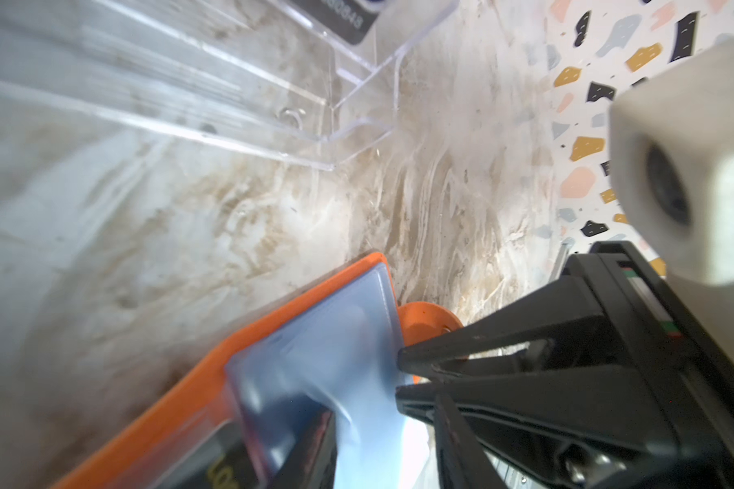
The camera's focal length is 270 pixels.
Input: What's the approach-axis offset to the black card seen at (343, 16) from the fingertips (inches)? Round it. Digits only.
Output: 1
